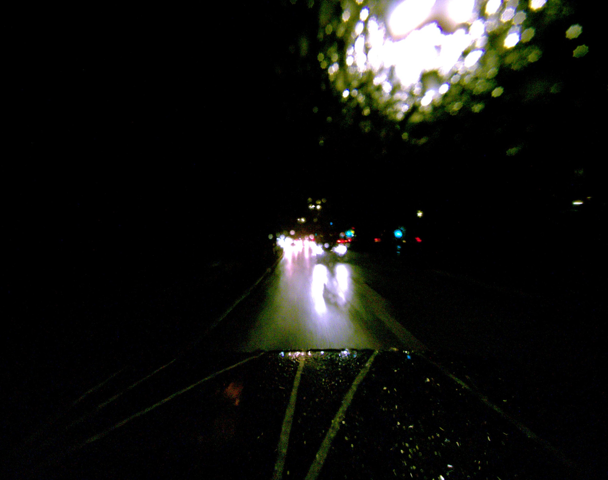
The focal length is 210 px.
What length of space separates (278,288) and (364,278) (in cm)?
357

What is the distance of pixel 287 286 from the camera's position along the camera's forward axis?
24.3 ft

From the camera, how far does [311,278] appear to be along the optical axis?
8737mm

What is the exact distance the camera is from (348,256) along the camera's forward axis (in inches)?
716

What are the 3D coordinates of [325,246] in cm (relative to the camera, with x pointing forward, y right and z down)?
(1491, 141, 32)

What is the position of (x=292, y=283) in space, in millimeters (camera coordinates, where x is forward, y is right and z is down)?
(8071, -469, 1535)

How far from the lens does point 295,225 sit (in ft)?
228

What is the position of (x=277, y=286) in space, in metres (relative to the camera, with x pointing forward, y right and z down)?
(7.52, -0.98, 1.56)

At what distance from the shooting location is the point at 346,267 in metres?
12.0

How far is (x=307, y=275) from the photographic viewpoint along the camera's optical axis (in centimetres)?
953

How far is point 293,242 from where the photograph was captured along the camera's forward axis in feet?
149

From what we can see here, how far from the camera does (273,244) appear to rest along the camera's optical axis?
77.2 feet

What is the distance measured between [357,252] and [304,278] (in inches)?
497

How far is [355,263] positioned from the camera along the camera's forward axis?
13.4 metres
